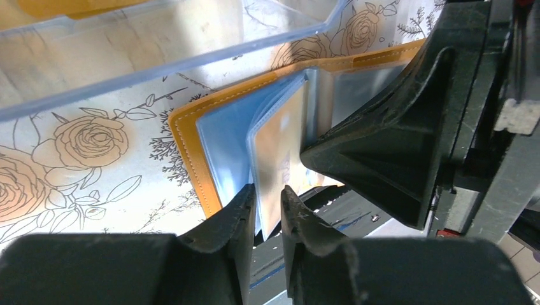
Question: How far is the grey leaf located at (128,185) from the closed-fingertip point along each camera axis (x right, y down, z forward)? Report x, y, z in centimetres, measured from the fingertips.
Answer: -6.9, -0.3, -1.3

